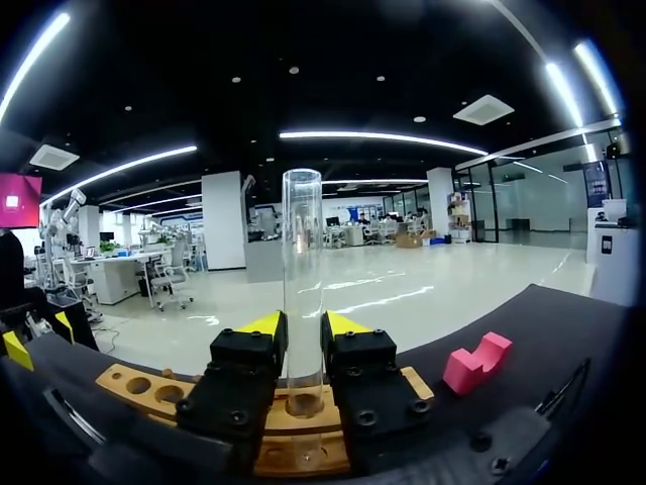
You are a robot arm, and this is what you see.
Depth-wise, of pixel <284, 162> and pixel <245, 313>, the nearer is pixel <245, 313>.
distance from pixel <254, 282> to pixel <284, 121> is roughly two hundred eighty-three centimetres
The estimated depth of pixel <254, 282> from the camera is three hundred sixty-six centimetres.
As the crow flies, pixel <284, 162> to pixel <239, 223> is one hundred seventy-five centimetres.
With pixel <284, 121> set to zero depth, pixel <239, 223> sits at one hundred forty-nine centimetres.
